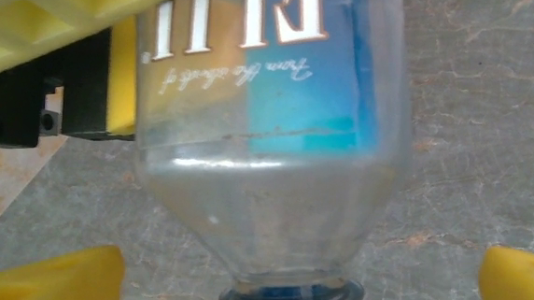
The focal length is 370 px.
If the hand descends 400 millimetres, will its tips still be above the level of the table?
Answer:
no
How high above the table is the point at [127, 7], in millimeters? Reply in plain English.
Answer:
It's 326 millimetres up.
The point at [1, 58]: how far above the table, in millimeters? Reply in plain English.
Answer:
Its height is 328 millimetres.
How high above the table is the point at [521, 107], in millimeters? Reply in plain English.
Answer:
It's 0 millimetres up.
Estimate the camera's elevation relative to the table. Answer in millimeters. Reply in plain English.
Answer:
It's 357 millimetres up.
